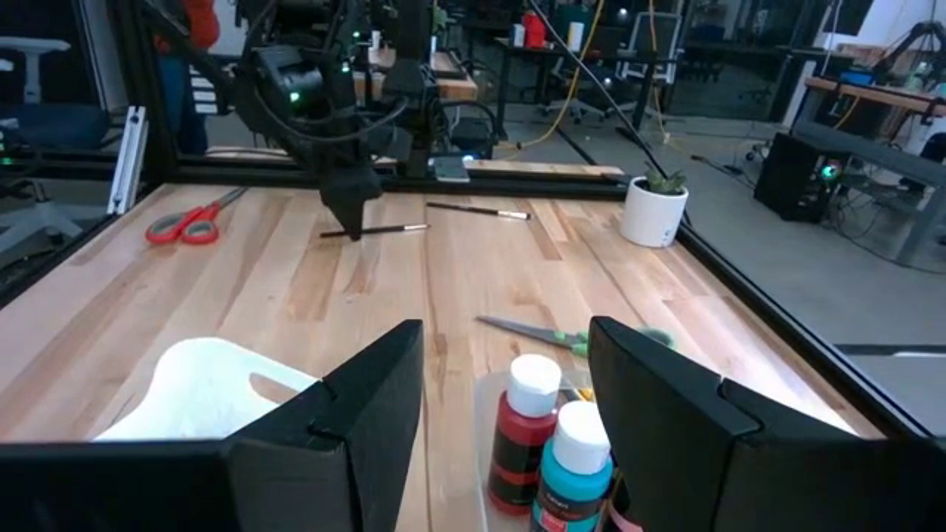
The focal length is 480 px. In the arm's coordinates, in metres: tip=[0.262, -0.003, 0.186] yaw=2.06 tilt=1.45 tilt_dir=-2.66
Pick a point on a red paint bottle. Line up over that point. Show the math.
Red paint bottle: pixel (521, 430)
Spot straight below the gripper: below the picture
Error right in the picture ≈ 0.020 m
Error up in the picture ≈ 0.091 m
Picture right, in the arm's axes = (cos(yaw), sin(yaw)) = (cos(2.06), sin(2.06)) = (-0.470, 0.883)
Picture up, in the arm's axes = (-sin(yaw), cos(yaw)) = (-0.883, -0.470)
Move = error right × picture right + error up × picture up = 0.020 × (-0.470, 0.883) + 0.091 × (-0.883, -0.470) = (-0.090, -0.025) m
Target = tip + move = (0.262, -0.003) + (-0.090, -0.025) = (0.172, -0.028) m
Length of the move = √((-0.090)² + (-0.025)²) = 0.093 m
Lined up before moving (within 0.02 m)? 0.093 ≥ 0.02, so no
